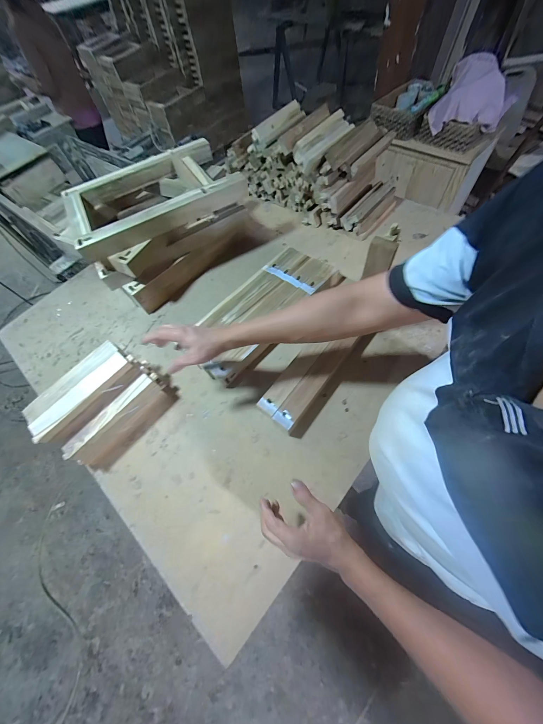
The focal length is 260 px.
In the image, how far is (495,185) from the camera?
1699 millimetres

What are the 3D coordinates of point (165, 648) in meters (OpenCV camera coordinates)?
(-0.429, 1.153, 1.044)

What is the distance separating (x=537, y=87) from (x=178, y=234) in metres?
2.622

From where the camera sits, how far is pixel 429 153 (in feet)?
4.369

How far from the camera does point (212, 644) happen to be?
1.444 feet

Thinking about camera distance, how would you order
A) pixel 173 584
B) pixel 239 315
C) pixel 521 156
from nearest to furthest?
pixel 173 584, pixel 239 315, pixel 521 156

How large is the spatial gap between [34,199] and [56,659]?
2201 mm

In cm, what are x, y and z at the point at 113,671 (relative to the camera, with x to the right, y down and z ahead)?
(-62.1, 121.8, 102.0)

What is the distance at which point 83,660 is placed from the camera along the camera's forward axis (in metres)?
1.048

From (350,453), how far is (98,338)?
2.511 feet

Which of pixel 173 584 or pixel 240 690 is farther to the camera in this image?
pixel 240 690

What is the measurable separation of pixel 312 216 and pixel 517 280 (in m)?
0.757

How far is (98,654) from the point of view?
1.047 metres

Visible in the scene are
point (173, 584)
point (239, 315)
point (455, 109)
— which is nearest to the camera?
point (173, 584)

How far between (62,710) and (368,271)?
6.038 feet

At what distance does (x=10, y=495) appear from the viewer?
4.498 feet

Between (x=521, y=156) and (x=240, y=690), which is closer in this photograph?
(x=240, y=690)

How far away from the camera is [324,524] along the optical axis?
375 mm

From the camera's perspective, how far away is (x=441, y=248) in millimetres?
304

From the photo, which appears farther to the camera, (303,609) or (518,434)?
(303,609)

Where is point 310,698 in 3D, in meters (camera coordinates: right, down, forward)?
(0.141, 1.233, 0.950)

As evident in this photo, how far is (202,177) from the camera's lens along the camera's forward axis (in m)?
0.772

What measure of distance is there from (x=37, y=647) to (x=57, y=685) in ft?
0.554
